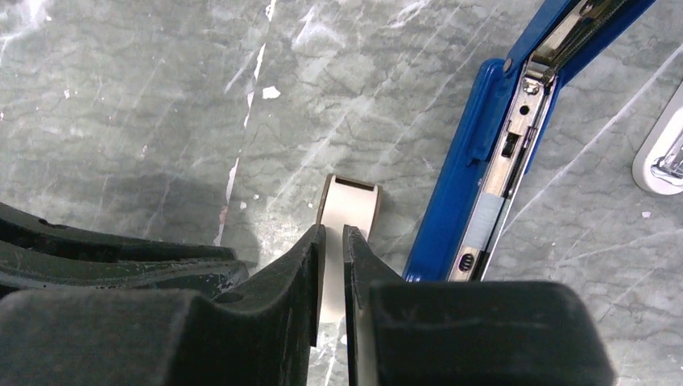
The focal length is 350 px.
- Compute the depth of point (337, 72) in camera coordinates.
- 171 mm
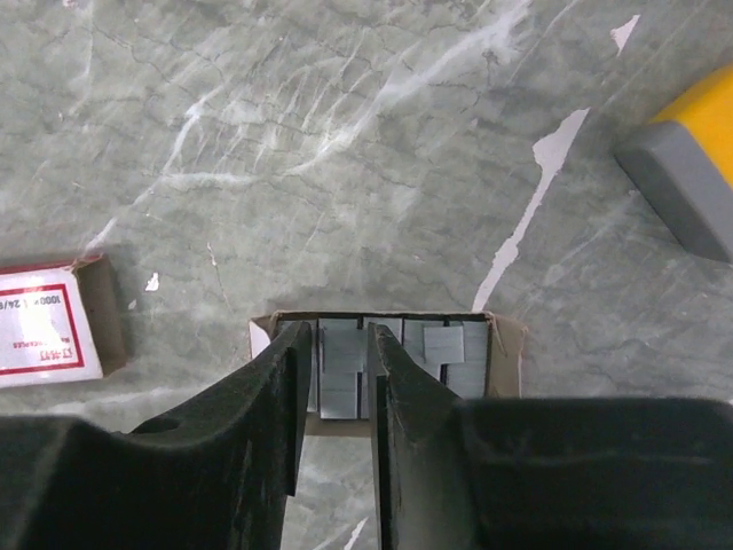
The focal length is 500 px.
- Compute the depth of point (188, 392) in camera coordinates.
- 171 mm
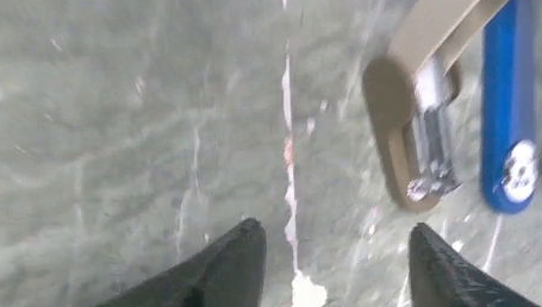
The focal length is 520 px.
- Compute the depth of point (411, 249) in camera coordinates.
- 134 mm
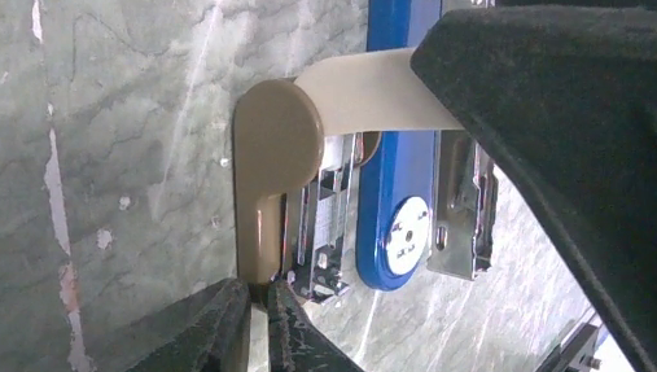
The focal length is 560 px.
- Compute the depth of point (474, 310) in camera coordinates.
- 292 mm
